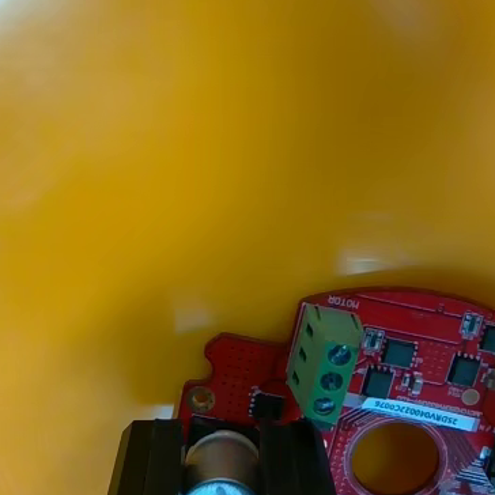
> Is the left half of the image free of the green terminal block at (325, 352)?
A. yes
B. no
A
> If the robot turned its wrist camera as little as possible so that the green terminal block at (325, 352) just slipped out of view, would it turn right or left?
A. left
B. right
A
